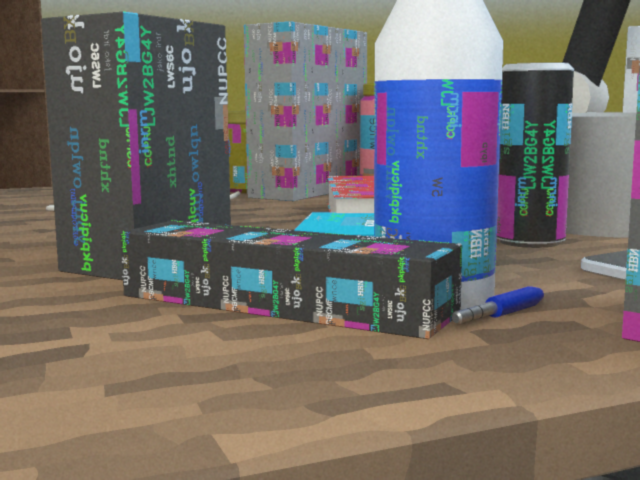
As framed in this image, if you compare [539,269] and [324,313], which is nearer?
[324,313]

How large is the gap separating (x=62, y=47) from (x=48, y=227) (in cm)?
25.2

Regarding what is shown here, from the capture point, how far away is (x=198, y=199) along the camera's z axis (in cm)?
52.1

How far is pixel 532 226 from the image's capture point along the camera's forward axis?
0.570 m

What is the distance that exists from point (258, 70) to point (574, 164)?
1.228 ft

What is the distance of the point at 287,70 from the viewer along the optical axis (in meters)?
0.828

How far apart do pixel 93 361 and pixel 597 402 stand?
204 mm

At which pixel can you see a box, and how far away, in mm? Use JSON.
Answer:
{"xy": [133, 130], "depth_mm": 461}

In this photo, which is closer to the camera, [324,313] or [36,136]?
[324,313]

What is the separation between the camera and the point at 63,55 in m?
0.474

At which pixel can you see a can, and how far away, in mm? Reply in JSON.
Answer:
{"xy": [534, 154], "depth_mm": 560}

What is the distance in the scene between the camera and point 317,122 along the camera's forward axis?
2.879 feet

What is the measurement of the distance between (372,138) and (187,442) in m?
0.691

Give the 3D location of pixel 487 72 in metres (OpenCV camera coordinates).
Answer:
(0.085, -0.085, 0.393)

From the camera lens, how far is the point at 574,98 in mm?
881

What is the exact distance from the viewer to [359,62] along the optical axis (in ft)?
3.103

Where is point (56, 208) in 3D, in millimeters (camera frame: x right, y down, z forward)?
(-169, -20, 498)

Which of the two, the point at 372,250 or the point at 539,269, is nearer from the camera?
the point at 372,250

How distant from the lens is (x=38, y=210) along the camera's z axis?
31.27 inches
